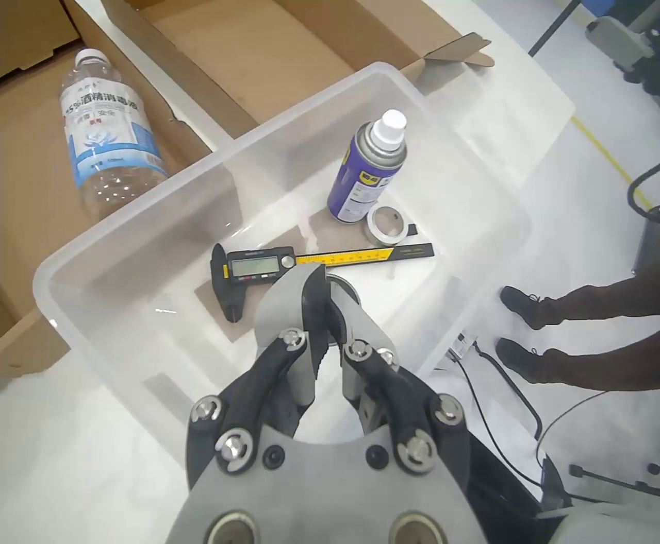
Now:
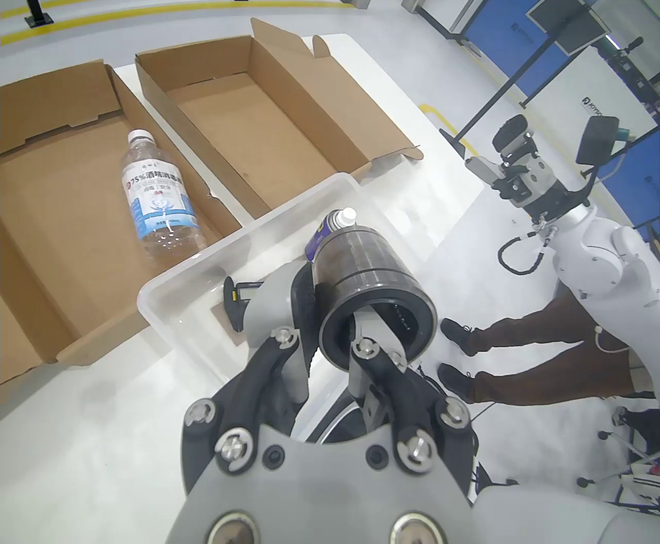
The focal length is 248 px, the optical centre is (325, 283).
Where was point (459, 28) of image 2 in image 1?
out of view
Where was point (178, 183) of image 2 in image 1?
[129, 108]
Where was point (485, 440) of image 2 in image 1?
[549, 423]
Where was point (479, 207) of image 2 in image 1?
[549, 151]
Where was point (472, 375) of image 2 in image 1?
[539, 352]
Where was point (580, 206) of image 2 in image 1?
out of view
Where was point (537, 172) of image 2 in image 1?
out of view
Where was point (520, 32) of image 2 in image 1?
out of view
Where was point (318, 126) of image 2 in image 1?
[341, 21]
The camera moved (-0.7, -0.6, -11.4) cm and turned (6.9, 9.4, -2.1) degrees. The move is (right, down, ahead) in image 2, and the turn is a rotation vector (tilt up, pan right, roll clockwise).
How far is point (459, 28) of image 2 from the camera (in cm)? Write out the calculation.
Match in image 1: out of view, so can't triangulate
Estimated depth ≈ 328.5 cm
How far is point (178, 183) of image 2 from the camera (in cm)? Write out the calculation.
Match in image 1: (129, 108)
Lens distortion: too large to triangulate
Estimated depth ≈ 28.8 cm
